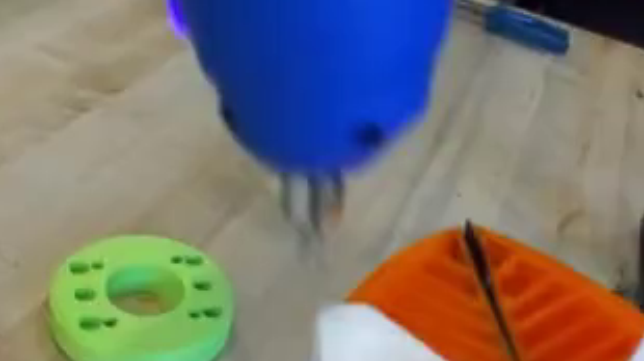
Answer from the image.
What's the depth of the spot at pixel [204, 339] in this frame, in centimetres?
Roughly 30.0 cm.
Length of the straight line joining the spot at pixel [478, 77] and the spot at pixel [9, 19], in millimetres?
Roughly 355 mm.
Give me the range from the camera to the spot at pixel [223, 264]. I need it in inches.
Roughly 14.3 in.
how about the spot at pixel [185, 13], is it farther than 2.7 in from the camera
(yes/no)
Yes.
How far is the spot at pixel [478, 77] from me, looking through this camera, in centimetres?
Roughly 61.2 cm.
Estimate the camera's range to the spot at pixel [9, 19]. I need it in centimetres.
Roughly 52.1 cm.
